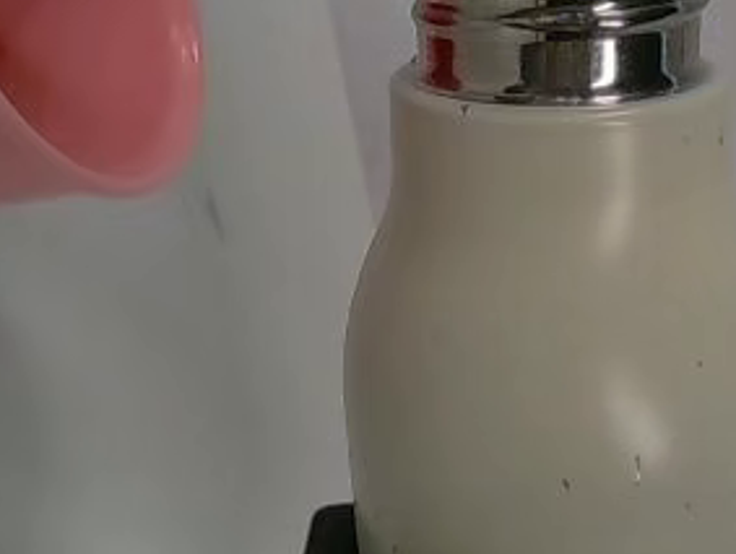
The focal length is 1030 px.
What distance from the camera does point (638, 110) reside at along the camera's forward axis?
12.6 cm

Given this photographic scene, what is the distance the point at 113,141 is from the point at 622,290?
0.088m

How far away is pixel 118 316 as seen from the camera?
298mm

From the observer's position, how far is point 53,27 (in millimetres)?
186

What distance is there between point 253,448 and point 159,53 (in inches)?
7.77

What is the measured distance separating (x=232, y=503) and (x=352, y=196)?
0.197 metres

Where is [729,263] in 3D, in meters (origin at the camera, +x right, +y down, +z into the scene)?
(0.050, -0.002, 0.136)

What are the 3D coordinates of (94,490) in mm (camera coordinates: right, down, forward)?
(-67, 53, 273)

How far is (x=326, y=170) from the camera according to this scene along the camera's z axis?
18.39 inches

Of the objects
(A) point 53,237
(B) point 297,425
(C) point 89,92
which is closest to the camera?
(C) point 89,92

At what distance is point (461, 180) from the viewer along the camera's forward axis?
0.436ft

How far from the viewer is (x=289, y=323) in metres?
0.399

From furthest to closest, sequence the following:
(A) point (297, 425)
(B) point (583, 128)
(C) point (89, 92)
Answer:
1. (A) point (297, 425)
2. (C) point (89, 92)
3. (B) point (583, 128)

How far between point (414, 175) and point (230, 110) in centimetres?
26.0

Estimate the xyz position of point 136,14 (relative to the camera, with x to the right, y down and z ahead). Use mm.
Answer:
(-39, -45, 181)

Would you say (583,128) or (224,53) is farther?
(224,53)

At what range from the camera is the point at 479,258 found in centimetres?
13.4

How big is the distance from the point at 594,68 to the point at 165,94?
8.1 centimetres

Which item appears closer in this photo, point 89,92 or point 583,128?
point 583,128

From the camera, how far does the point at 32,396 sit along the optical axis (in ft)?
0.849

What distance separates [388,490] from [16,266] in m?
0.146

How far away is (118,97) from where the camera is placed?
0.588ft

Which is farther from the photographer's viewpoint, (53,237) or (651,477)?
(53,237)
